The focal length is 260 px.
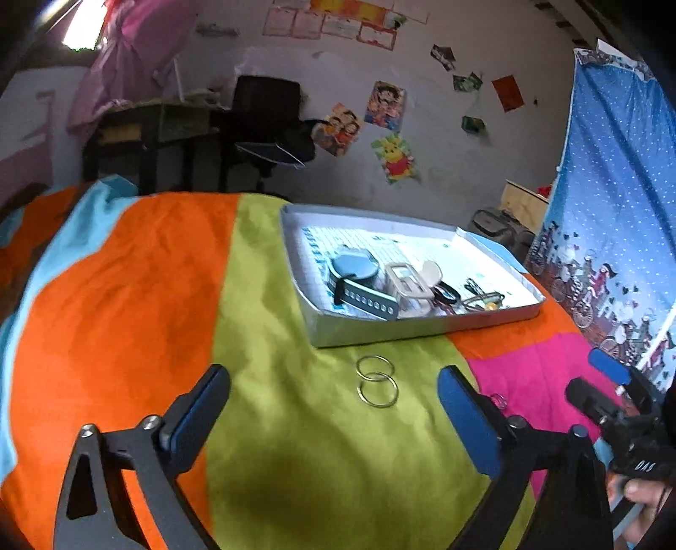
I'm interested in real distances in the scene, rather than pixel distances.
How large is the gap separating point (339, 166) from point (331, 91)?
602mm

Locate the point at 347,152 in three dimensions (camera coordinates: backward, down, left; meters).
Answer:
(-1.741, -1.065, -0.101)

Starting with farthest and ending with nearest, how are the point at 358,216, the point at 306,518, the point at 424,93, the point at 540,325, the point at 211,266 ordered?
the point at 424,93 > the point at 358,216 > the point at 540,325 > the point at 211,266 > the point at 306,518

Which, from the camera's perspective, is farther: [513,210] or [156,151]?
[513,210]

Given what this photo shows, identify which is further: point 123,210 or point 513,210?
point 513,210

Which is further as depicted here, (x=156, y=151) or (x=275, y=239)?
(x=156, y=151)

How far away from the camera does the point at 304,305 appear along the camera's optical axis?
0.20m

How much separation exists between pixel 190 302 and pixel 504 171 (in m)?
2.71

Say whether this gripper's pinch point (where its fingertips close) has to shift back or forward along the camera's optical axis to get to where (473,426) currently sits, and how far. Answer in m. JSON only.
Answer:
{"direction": "back", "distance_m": 0.058}

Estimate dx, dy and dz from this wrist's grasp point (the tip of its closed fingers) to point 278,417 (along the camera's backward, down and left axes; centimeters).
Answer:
(-0.5, 3.6, 3.2)

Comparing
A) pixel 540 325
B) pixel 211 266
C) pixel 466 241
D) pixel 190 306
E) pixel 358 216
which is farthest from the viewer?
pixel 466 241

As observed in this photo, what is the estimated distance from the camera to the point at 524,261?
1.06 metres

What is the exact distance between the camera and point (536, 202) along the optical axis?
1.05 m

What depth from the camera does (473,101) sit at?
4.894 feet

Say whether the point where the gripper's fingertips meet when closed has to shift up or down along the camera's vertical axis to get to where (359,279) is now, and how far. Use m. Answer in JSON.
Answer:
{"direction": "up", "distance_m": 0.048}

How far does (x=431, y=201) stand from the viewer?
2.03 m

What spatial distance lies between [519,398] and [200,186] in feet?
7.08

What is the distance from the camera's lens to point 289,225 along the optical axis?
35.6cm

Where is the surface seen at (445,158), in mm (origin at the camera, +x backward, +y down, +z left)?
(-1806, -1139, -928)

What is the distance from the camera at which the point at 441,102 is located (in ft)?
4.97

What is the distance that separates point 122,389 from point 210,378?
0.233ft

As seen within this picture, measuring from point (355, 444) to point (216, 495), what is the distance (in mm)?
91

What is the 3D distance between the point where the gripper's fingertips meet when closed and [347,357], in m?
0.07

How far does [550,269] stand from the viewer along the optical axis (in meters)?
0.84

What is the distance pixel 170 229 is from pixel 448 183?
7.294 ft

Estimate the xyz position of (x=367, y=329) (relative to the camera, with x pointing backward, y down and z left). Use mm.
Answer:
(-200, 27, -26)

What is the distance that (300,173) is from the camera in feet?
5.89
